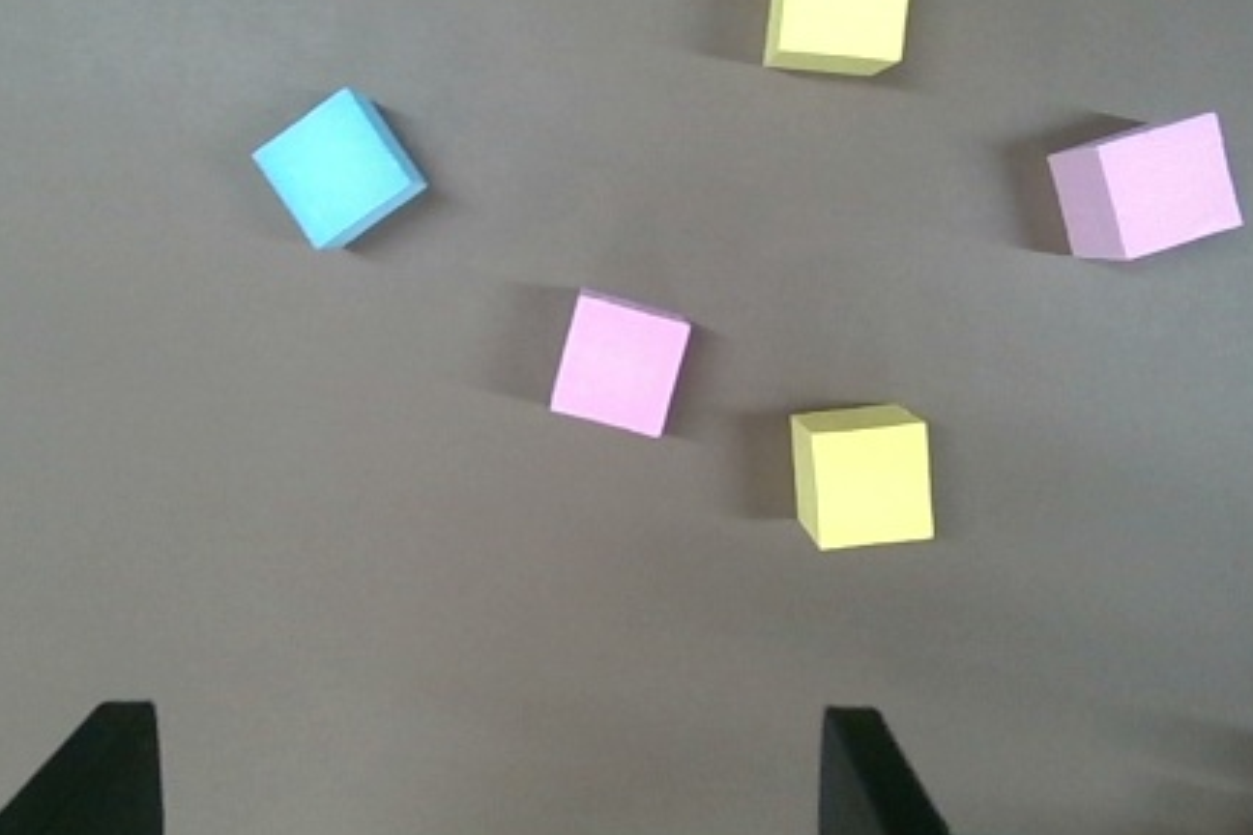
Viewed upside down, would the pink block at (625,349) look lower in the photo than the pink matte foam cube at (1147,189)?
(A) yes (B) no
(B)
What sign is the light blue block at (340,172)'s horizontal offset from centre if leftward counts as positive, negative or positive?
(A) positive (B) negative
(A)
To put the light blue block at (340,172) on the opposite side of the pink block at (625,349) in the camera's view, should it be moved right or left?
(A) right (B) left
(A)
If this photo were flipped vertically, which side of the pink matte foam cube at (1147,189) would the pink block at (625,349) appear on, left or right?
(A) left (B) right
(A)
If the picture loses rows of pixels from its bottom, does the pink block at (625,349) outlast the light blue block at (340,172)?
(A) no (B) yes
(A)
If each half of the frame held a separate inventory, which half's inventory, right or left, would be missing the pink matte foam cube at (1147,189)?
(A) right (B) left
(B)
